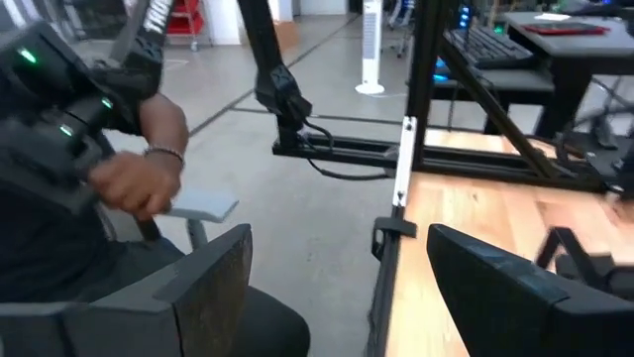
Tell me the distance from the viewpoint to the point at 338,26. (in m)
~5.701 meters
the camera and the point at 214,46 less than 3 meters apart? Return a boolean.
False
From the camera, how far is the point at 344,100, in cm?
~311.2 centimeters
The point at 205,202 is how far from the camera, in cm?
~77.2 centimeters
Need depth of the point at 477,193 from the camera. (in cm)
~53.4 centimeters
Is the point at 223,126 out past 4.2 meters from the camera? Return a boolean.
False
